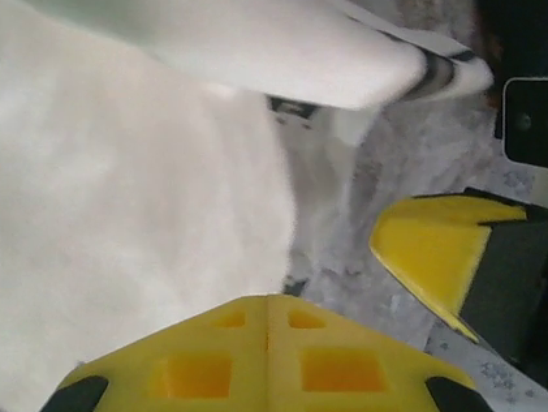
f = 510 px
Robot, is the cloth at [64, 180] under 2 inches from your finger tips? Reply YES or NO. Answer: NO
